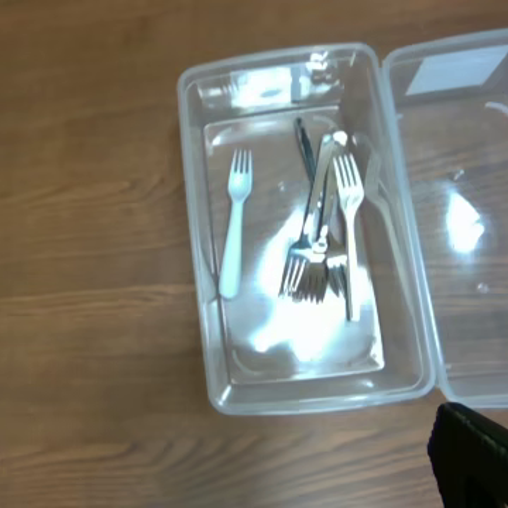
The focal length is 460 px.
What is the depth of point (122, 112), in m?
0.536
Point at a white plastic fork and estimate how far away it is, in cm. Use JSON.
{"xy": [242, 164], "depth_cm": 50.8}
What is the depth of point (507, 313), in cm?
45.8
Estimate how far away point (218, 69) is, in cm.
43.1
